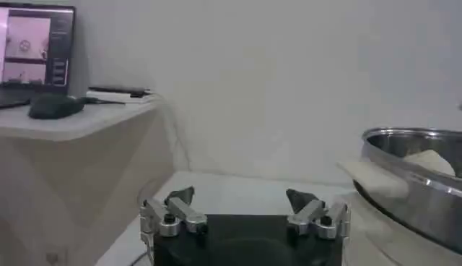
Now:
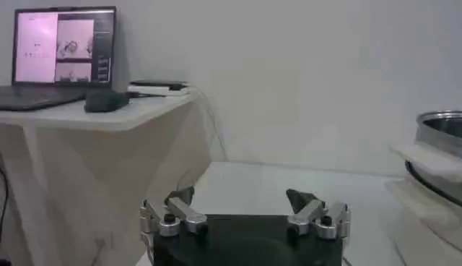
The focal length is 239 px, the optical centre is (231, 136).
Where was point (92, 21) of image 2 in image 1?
[48, 20]
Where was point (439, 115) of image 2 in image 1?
[382, 131]
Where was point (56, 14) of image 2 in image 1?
[7, 9]
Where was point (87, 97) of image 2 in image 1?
[32, 103]
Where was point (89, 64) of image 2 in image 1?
[44, 66]
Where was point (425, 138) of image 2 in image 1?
[368, 155]
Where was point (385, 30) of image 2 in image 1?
[341, 48]
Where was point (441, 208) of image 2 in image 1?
[379, 222]
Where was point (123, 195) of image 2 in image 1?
[79, 206]
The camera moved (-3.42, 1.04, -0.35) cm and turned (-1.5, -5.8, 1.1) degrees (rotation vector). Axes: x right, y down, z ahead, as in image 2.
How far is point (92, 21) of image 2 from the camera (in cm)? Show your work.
Same point in image 1: (48, 20)
Lens distortion: small
Without the rotation = (48, 20) rotated by (1.5, 5.8, -1.1) degrees = (80, 24)
Shift in x = 80 - 92 = -12 px
Pixels from centre = 80 - 231 = -151 px
Depth = (focal length · move right - pixels from centre · move ahead) / shift = (239 · (-3.42) - (-151) · (-0.35)) / (-12) = (-817.38 - 52.85) / (-12) = -870.23 / (-12) = 72.5 cm
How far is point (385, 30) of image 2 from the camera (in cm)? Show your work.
Same point in image 1: (341, 48)
Lens distortion: small
Without the rotation = (341, 48) rotated by (1.5, 5.8, -1.1) degrees = (371, 33)
Shift in x = 371 - 385 = -14 px
Pixels from centre = 371 - 231 = 140 px
Depth = (focal length · move right - pixels from centre · move ahead) / shift = (239 · (-3.42) - 140 · (-0.35)) / (-14) = (-817.38 - (-49)) / (-14) = -768.38 / (-14) = 54.9 cm
